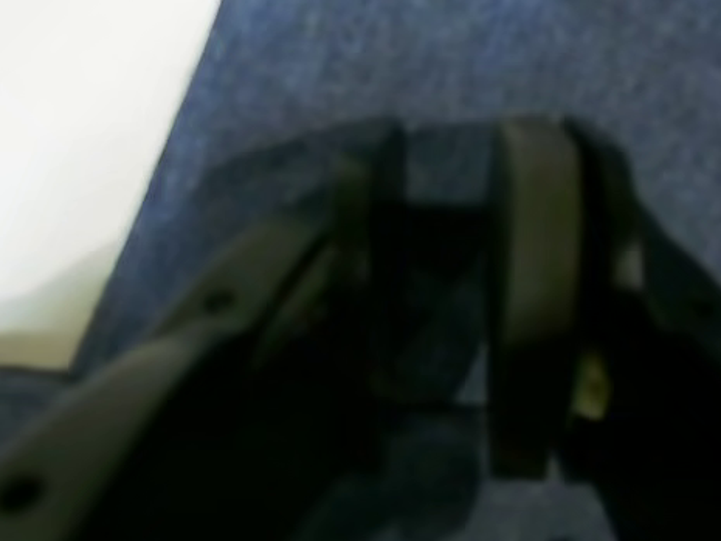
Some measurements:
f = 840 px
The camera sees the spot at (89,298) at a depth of 131 millimeters.
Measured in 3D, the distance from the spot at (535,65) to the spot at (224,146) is 51 millimeters.
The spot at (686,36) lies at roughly 136 millimeters from the camera.
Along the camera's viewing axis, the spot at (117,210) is 128 millimeters out.
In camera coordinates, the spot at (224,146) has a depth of 127 millimeters.
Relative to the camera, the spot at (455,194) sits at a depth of 126 millimeters.
